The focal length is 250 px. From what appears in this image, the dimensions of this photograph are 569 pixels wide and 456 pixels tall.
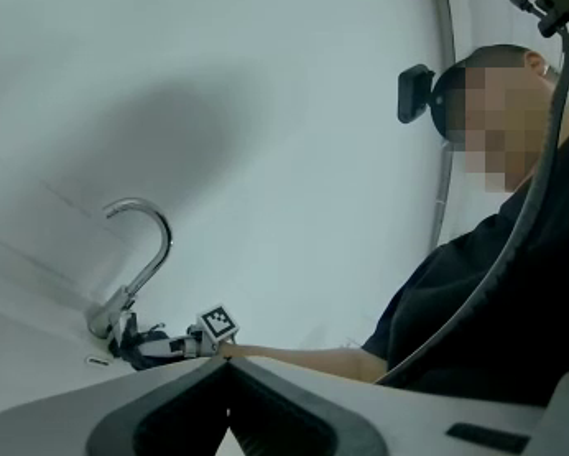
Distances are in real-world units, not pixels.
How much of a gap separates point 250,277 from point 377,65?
2.755 ft

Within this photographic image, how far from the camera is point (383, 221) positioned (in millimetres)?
1291

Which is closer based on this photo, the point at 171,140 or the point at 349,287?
the point at 171,140

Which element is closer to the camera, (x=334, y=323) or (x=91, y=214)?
(x=91, y=214)

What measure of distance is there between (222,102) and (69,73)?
11.01 inches

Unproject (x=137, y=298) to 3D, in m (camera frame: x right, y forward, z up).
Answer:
(-0.319, 0.468, -0.159)

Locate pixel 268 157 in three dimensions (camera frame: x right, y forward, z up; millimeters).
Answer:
(-34, 590, 171)

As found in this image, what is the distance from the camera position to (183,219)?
19.19 inches

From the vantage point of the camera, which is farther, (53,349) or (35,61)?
(53,349)

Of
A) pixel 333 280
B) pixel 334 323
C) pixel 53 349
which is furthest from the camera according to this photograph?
pixel 334 323

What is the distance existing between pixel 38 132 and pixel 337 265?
43.02 inches

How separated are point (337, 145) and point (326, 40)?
307 millimetres

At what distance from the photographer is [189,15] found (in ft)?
1.11

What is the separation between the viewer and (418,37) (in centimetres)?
97.6

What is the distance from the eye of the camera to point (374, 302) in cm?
175.5

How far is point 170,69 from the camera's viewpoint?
1.167 feet

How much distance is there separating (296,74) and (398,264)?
1.66m

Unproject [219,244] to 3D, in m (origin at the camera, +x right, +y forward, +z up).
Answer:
(-0.155, 0.582, -0.040)

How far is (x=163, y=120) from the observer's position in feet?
1.26

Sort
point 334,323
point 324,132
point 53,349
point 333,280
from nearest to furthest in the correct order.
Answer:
point 53,349 < point 324,132 < point 333,280 < point 334,323

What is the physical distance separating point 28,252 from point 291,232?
2.189ft

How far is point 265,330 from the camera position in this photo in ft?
2.95

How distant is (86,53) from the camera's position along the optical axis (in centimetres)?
25.2
